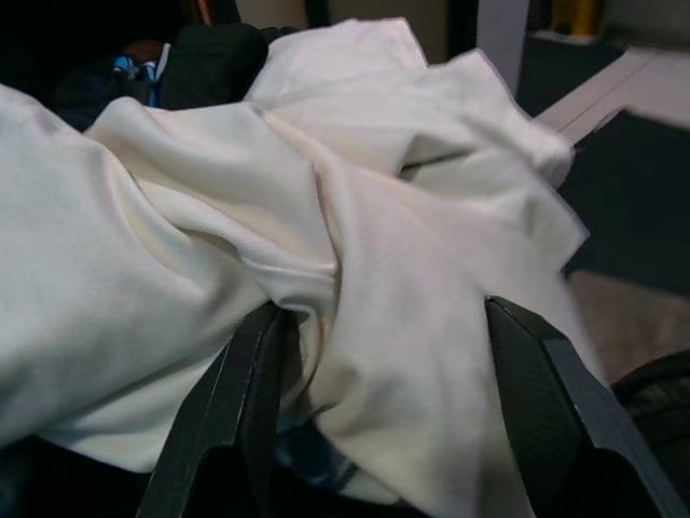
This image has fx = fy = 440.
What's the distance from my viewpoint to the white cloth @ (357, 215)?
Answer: About 0.101m.
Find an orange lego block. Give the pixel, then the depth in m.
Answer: Not in this picture.
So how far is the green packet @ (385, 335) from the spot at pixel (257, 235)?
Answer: Not in view.
